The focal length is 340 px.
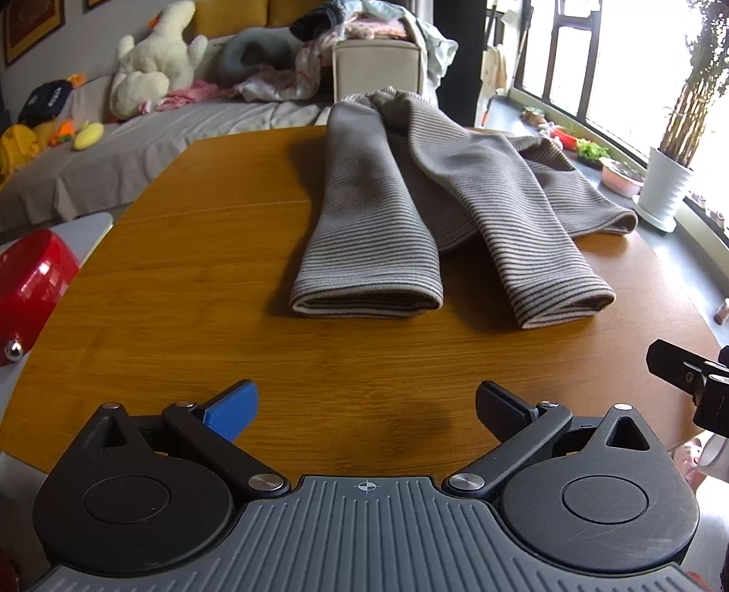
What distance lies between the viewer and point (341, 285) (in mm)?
193

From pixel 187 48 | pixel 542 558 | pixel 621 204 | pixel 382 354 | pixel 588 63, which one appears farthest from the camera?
pixel 588 63

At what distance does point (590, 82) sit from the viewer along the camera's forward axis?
6.461ft

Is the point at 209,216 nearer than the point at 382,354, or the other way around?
the point at 382,354

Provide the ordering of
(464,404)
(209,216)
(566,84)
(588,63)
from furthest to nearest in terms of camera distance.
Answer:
(566,84) → (588,63) → (209,216) → (464,404)

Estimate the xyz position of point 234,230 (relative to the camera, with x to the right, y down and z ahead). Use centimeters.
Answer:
(-11.4, -6.0, 27.6)

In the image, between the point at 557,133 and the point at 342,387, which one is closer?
the point at 342,387

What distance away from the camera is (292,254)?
25.2 centimetres

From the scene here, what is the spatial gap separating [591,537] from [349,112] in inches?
17.59

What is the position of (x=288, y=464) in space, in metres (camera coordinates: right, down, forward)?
(-0.036, 0.076, 0.142)

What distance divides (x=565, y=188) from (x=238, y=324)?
345 mm

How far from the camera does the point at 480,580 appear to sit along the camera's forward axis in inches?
1.41

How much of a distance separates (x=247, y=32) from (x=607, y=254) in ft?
5.00

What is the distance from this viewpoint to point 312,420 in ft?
0.52

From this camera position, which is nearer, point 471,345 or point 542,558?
point 542,558

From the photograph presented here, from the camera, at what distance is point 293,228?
0.28 meters

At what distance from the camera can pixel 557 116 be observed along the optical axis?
245.7cm

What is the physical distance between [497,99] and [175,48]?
11.480ft

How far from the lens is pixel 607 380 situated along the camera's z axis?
0.17 metres

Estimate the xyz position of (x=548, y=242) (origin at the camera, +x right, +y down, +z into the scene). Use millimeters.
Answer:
(139, -44, 231)

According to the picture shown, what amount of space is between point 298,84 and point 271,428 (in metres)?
1.01

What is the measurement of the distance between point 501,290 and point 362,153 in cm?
18.4

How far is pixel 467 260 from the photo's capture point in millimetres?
246
